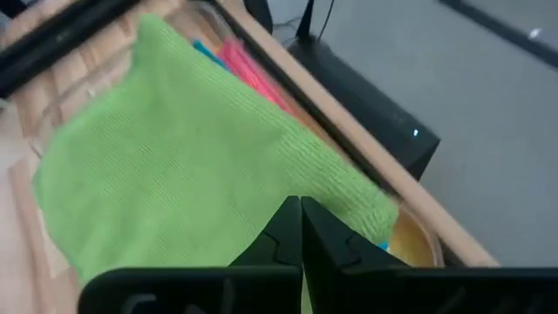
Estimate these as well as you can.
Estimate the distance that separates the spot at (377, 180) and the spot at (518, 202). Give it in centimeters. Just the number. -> 97.5
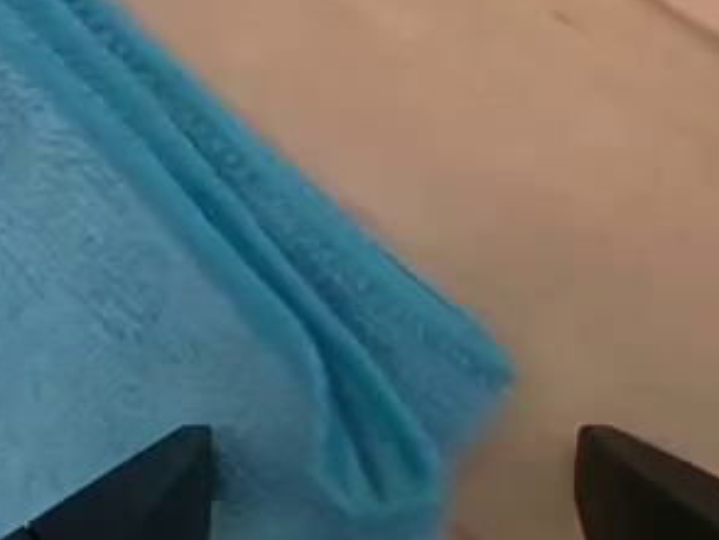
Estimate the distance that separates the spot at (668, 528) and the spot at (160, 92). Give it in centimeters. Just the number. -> 9.6
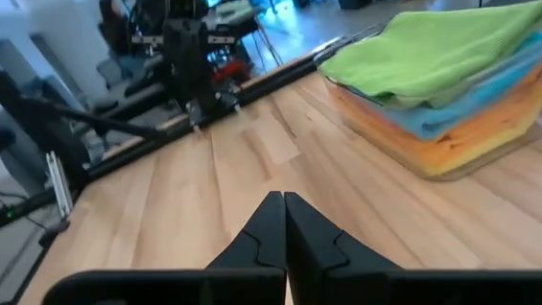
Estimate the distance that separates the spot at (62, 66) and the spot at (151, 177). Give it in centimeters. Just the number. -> 427.4
